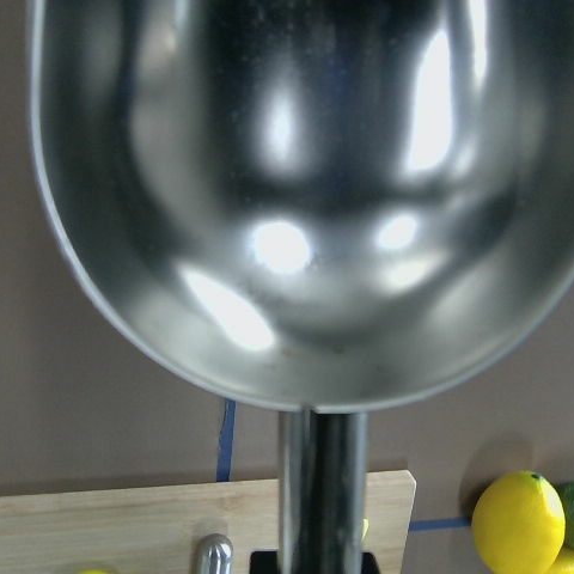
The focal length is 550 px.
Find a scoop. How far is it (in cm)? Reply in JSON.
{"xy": [327, 203], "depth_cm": 15.5}
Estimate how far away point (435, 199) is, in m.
0.156
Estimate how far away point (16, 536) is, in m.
0.375
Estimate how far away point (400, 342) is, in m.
0.139
